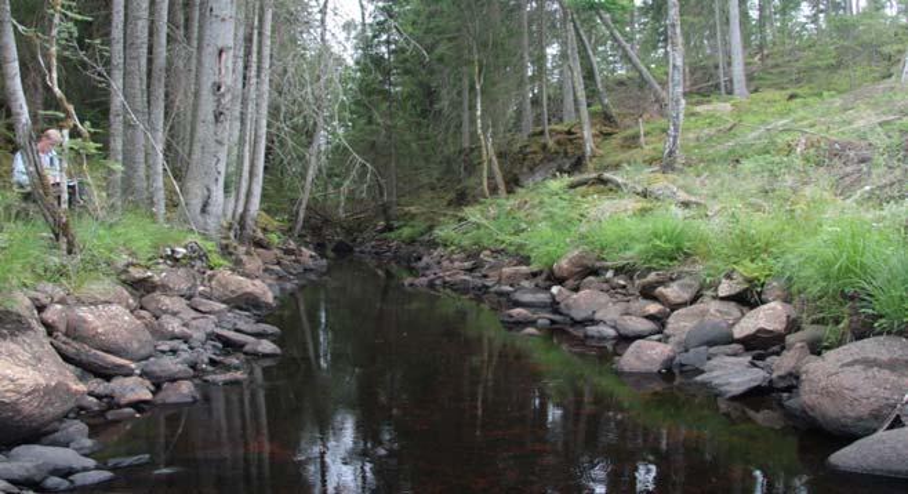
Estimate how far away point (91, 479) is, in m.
4.625
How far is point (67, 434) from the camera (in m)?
5.266
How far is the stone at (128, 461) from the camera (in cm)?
501.2
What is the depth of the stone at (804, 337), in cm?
680.1
